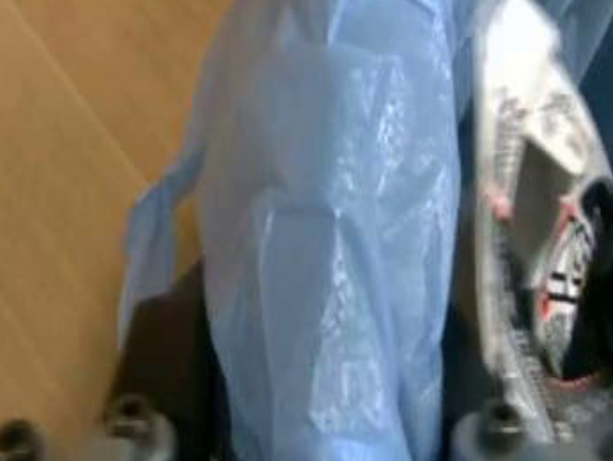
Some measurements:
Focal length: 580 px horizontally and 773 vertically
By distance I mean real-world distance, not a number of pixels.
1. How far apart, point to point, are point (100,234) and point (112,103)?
69 mm
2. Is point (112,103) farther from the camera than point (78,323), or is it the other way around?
point (112,103)
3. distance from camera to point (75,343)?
301 mm
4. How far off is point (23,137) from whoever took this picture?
337 mm
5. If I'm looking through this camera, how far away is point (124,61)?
370 mm
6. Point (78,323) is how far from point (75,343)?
9 mm
